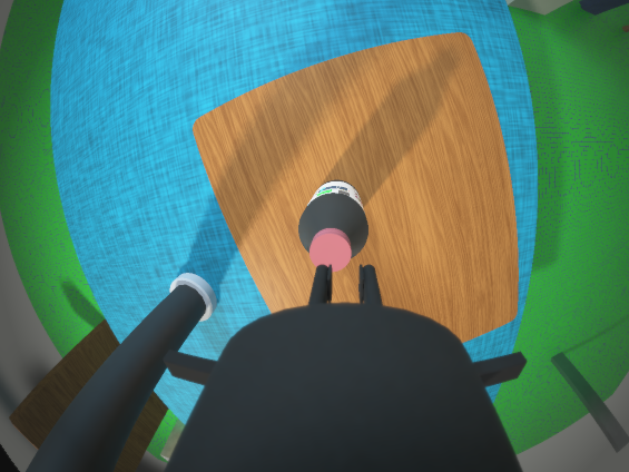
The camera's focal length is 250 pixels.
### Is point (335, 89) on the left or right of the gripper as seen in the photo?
Left

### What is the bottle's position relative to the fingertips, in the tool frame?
Left 0.2 inches, up 0.3 inches and forward 3.1 inches

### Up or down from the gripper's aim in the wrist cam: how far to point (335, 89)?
Up 5.5 inches

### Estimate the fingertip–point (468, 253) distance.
11.9 inches

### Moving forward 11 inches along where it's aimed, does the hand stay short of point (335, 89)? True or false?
False

